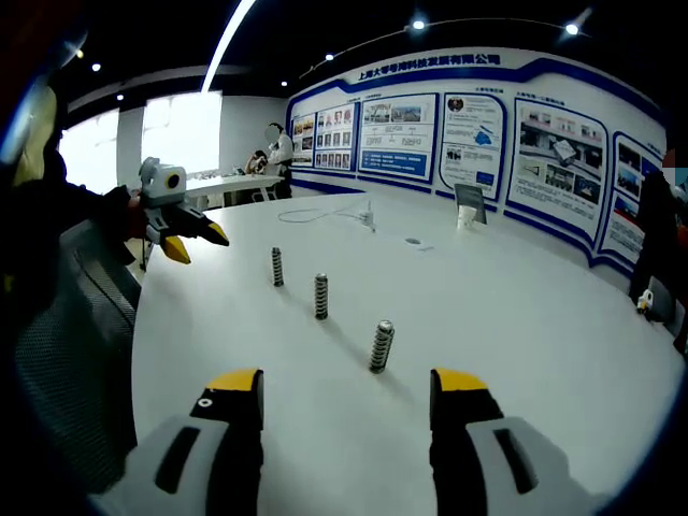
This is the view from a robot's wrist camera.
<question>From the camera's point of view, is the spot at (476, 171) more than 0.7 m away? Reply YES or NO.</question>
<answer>YES.</answer>
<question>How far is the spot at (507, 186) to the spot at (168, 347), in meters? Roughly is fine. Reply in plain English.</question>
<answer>Going straight from the spot at (507, 186) to the spot at (168, 347) covers 2.2 m.</answer>
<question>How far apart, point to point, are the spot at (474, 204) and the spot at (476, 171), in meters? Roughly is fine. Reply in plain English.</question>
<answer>The real-world distance between the spot at (474, 204) and the spot at (476, 171) is approximately 0.8 m.</answer>
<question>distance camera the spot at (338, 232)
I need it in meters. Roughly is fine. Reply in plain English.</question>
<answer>The spot at (338, 232) appears at a camera distance of 0.6 m.</answer>
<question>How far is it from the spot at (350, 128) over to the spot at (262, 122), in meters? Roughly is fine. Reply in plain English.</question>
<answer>distance from the spot at (350, 128) to the spot at (262, 122) is roughly 2.4 m</answer>
